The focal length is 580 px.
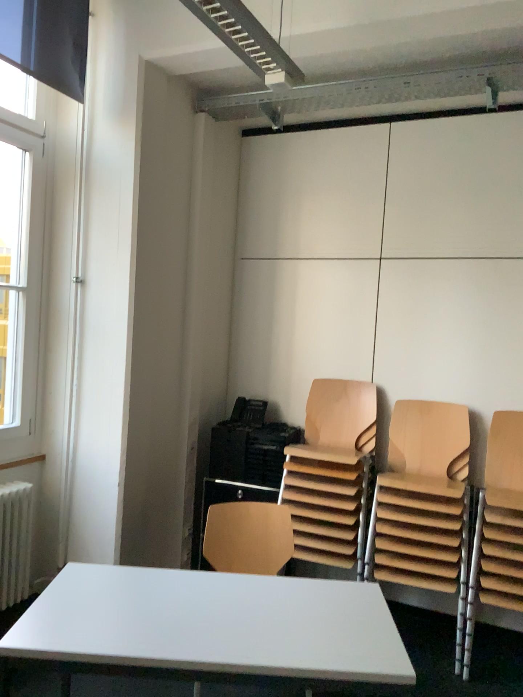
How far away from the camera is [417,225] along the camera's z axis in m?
3.47

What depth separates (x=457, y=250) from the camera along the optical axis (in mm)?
3375

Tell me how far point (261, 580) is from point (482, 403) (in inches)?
72.0

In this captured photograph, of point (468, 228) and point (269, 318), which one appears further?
point (269, 318)

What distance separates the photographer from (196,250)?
11.5ft

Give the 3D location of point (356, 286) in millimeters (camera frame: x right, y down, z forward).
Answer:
(603, -344, 3631)

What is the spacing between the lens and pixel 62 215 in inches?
126

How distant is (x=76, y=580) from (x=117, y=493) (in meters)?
1.04

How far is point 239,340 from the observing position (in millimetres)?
3994

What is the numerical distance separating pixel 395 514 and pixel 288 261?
1.73m

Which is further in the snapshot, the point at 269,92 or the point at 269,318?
the point at 269,318

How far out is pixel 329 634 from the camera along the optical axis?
1798 millimetres

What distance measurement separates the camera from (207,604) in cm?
194

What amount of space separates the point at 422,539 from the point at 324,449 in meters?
0.80

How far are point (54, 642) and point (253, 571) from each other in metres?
1.18

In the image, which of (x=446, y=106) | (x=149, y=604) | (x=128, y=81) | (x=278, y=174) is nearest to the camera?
(x=149, y=604)

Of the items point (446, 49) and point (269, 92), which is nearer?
point (446, 49)

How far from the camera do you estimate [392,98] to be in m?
3.38

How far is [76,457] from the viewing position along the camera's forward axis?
3182 mm

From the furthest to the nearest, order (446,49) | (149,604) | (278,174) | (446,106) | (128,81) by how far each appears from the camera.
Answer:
(278,174), (446,106), (128,81), (446,49), (149,604)

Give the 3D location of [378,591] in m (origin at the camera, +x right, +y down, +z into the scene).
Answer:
(0.52, 1.09, 2.53)

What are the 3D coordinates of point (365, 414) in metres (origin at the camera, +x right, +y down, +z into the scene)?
(0.63, 0.44, 3.47)

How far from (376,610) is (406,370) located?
5.81 ft
